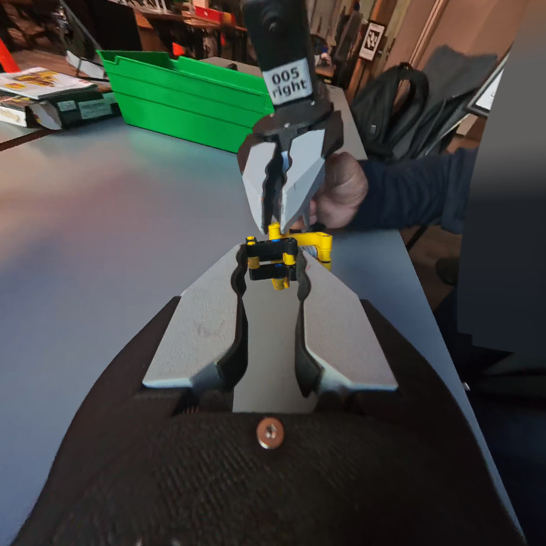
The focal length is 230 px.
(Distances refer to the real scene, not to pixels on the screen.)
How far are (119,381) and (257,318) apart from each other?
0.490 ft

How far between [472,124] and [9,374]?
5850mm

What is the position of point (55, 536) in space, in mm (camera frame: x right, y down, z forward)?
(-35, 43, 37)

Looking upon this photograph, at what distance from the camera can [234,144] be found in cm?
43.3

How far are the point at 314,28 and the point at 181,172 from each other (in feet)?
22.127

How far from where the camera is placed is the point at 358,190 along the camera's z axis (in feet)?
0.832

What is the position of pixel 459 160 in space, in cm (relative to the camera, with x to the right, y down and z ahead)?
(26.1, -15.7, 32.0)

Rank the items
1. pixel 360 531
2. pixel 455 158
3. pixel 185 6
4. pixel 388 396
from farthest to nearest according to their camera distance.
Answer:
pixel 185 6 > pixel 455 158 > pixel 388 396 > pixel 360 531

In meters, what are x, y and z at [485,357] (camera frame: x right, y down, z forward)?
(0.228, 0.090, 0.246)

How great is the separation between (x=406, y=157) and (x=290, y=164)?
1022mm

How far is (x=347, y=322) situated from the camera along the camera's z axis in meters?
0.082

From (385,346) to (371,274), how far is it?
0.224 metres

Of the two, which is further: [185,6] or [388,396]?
[185,6]

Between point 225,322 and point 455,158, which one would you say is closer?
point 225,322

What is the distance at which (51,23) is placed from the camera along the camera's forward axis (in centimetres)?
319.4

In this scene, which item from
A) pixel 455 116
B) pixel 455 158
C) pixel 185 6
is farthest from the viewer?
pixel 185 6

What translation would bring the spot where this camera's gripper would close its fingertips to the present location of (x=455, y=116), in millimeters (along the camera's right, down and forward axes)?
(670, -559, 687)

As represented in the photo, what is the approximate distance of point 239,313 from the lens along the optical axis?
86mm

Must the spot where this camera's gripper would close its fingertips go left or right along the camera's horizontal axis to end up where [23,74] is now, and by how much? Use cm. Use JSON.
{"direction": "left", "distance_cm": 41.4}

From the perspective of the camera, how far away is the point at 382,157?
0.964 m

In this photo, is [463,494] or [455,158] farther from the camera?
[455,158]

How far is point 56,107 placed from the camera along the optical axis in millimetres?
361

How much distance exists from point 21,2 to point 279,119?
218.5 centimetres

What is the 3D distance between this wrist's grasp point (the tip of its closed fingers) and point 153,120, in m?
0.449

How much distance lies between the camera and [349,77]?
9.737 feet

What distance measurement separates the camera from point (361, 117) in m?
1.002

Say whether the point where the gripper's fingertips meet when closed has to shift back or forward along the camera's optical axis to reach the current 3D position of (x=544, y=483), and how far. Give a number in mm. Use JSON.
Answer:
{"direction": "forward", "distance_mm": 21}
